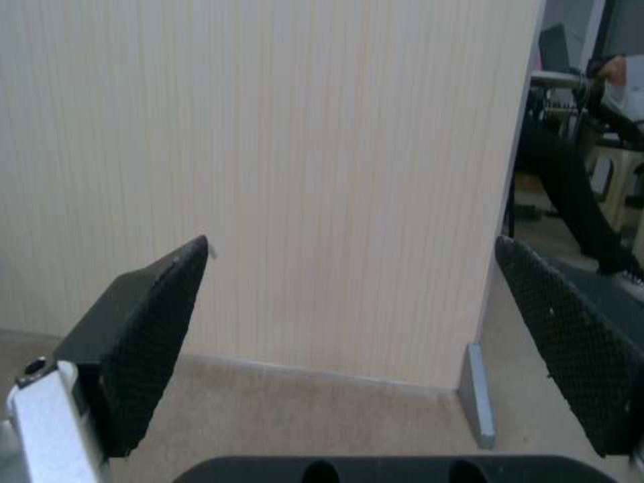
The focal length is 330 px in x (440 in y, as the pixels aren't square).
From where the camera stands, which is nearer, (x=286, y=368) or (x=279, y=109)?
(x=279, y=109)

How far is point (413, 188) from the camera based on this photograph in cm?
64.5

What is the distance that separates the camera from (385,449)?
2.153 feet

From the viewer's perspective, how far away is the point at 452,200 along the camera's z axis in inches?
25.37

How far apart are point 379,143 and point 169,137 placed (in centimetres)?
41.6

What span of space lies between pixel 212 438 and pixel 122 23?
1.985ft

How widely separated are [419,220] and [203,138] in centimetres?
44.9

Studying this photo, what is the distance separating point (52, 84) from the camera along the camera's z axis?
63.7 cm

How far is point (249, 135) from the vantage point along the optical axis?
63.9cm

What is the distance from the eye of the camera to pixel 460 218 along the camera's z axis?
65.5 centimetres

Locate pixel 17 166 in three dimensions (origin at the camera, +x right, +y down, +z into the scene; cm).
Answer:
(-65.4, -12.3, 69.4)

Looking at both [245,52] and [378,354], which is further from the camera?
[378,354]

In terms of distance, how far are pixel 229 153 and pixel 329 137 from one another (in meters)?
0.201

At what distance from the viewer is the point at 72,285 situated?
0.773 metres

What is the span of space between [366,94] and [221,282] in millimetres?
438

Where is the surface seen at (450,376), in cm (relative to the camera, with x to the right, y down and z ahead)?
(29.8, 23.6, 76.8)

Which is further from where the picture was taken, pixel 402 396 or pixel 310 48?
pixel 402 396

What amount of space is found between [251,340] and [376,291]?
0.311m

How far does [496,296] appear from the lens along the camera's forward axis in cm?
127.2

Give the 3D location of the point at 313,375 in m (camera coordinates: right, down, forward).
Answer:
(-0.024, 0.241, 0.796)

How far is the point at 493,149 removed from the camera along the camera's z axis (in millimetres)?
608
